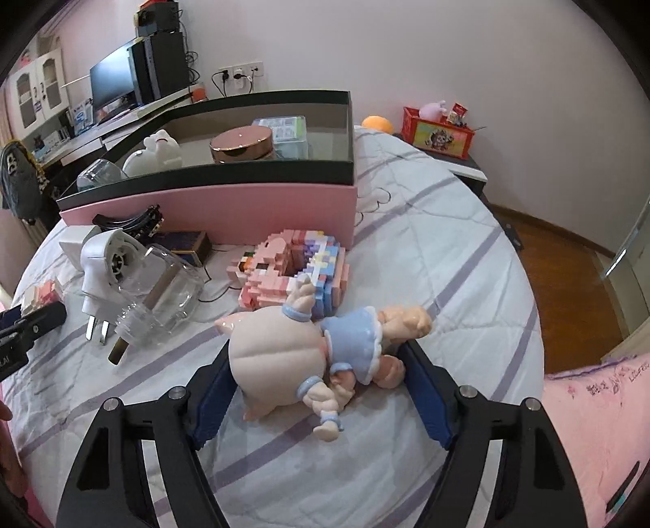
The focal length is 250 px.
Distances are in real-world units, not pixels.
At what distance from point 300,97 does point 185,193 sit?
0.235m

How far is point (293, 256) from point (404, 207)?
4.04 inches

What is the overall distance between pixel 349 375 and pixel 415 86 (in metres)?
1.366

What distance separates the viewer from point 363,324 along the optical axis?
95 millimetres

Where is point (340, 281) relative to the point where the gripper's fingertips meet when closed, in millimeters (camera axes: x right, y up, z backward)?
(8, 35, 11)

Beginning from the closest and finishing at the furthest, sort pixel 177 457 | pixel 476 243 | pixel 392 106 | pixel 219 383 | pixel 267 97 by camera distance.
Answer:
pixel 177 457 < pixel 219 383 < pixel 476 243 < pixel 267 97 < pixel 392 106

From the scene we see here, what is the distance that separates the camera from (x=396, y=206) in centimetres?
18.2

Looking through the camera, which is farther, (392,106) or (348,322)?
(392,106)

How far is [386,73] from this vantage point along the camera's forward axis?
88.2 centimetres

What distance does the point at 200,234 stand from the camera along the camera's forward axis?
0.150m

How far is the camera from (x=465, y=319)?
0.398 ft

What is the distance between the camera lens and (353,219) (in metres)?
0.137

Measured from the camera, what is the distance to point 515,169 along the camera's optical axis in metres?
1.092

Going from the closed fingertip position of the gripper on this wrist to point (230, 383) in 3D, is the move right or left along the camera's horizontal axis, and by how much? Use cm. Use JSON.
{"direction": "left", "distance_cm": 3.7}

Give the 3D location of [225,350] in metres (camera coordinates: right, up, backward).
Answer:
(-0.039, -0.030, -0.096)

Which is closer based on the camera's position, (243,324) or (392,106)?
(243,324)

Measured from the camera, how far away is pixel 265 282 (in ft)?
0.375

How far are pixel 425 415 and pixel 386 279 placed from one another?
3.15 inches

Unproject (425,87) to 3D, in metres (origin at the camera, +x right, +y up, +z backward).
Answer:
(0.528, 0.956, -0.894)

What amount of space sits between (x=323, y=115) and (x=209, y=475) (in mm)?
365

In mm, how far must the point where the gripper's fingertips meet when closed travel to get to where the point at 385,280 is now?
51

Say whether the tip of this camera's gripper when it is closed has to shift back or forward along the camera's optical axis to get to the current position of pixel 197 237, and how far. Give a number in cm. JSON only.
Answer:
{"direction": "forward", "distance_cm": 2.0}

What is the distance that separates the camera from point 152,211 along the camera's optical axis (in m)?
0.120

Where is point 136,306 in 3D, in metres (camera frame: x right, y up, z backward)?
(-0.101, -0.015, -0.110)

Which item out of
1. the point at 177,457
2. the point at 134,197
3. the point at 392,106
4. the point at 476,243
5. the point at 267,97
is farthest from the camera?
the point at 392,106

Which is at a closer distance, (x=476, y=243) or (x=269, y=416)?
(x=269, y=416)
